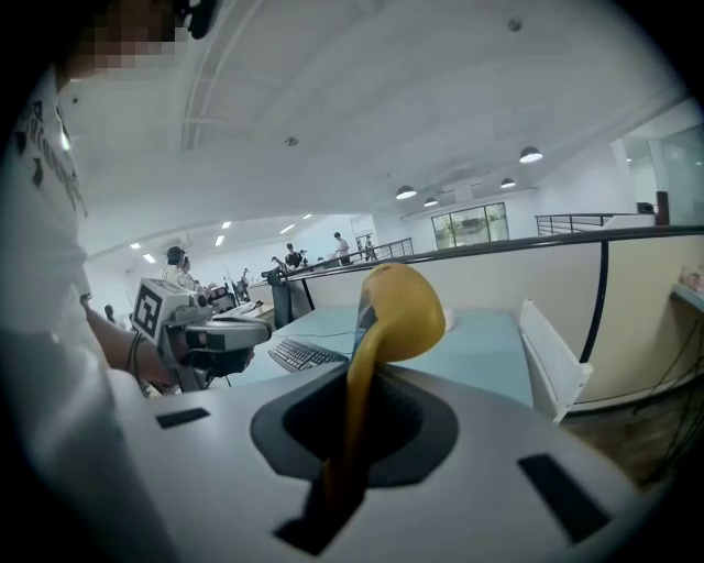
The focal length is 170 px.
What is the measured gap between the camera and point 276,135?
7.527ft

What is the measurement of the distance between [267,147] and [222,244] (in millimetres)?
3557

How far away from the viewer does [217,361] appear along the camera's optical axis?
0.561 ft

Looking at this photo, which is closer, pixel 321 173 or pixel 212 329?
pixel 212 329

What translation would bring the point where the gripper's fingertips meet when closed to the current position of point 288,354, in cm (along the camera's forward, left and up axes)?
(53.7, 29.9, -28.3)

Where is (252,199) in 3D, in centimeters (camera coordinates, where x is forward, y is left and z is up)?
(241.8, 185.9, 135.2)

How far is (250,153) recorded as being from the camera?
2.198m

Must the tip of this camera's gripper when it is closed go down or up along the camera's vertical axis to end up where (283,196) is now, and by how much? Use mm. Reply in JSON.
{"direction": "up", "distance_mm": 1638}

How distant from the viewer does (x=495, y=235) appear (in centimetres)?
528.9

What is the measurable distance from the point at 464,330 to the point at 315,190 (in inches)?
152.11

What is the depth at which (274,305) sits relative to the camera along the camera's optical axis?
4.963 ft

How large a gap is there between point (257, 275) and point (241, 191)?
10.934 feet

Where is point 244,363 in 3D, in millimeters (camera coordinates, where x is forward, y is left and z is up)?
(198, 169, -128)

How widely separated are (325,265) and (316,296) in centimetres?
286.3

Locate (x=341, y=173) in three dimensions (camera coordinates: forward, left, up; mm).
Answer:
(3919, 472, 2749)

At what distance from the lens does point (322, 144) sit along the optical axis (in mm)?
2958

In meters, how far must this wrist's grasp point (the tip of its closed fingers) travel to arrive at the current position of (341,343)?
0.633

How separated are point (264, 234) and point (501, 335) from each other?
621.9 cm

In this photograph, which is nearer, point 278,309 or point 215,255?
point 278,309

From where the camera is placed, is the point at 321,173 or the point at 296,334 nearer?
the point at 296,334

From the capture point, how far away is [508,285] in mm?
558

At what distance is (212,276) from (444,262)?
597.3 centimetres

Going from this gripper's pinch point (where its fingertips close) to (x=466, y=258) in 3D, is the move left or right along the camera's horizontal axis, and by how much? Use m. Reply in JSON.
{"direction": "right", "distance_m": 0.475}

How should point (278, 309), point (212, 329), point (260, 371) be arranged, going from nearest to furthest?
point (212, 329) → point (260, 371) → point (278, 309)

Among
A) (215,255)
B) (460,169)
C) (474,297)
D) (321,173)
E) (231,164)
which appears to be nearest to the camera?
(474,297)

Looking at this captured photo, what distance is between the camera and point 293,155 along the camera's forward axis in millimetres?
2842

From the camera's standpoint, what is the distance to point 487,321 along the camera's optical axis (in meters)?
0.538
